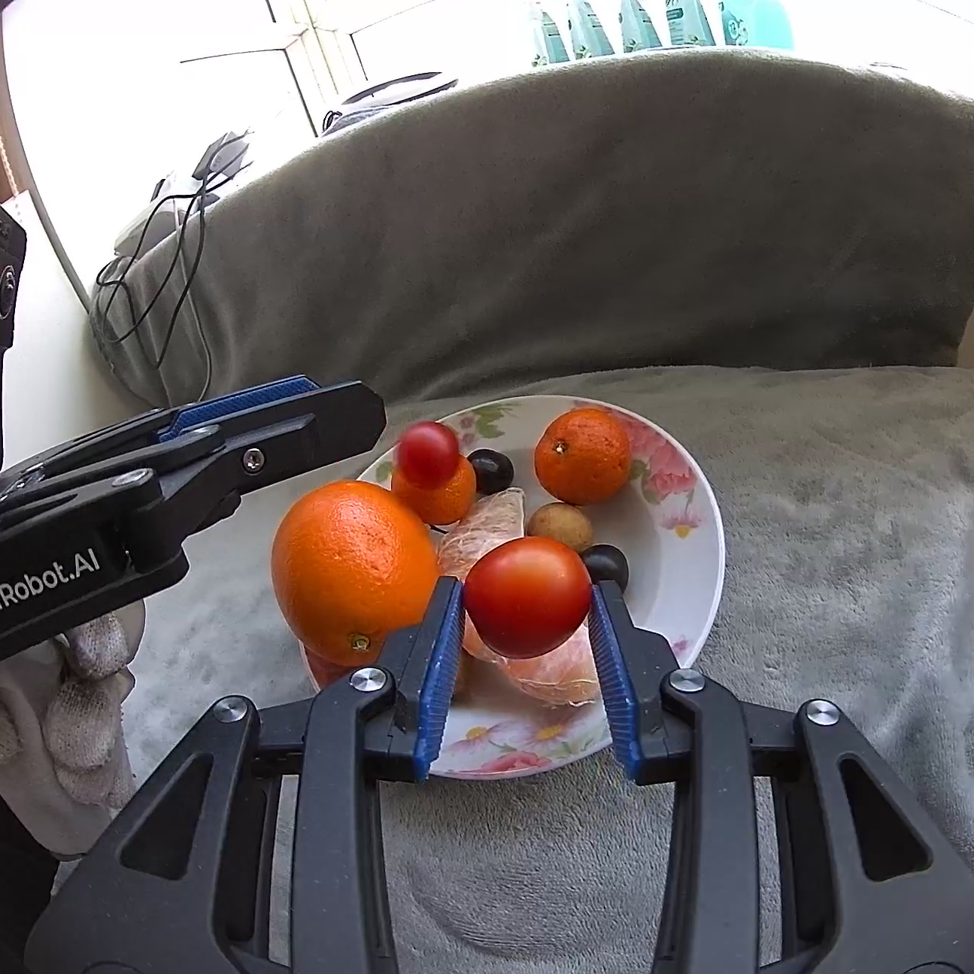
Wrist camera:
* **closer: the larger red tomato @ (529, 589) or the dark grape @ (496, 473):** The larger red tomato.
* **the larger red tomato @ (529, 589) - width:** 3.1 centimetres.
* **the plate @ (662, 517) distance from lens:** 17.7 centimetres.
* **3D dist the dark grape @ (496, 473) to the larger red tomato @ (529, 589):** 11.2 centimetres.
